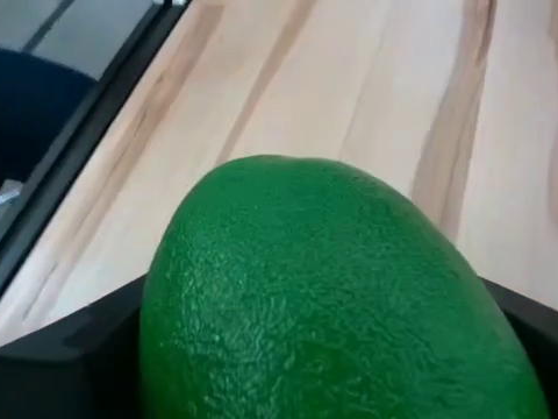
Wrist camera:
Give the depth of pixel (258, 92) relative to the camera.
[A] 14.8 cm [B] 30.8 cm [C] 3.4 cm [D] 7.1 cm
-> A
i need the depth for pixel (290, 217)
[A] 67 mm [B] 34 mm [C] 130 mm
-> A
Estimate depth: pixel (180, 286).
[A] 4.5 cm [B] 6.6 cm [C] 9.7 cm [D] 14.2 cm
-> B
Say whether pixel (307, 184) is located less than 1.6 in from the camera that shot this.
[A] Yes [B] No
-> B
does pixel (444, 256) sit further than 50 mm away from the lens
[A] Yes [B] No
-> A
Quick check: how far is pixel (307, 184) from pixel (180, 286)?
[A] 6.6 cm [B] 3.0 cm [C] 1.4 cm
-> B
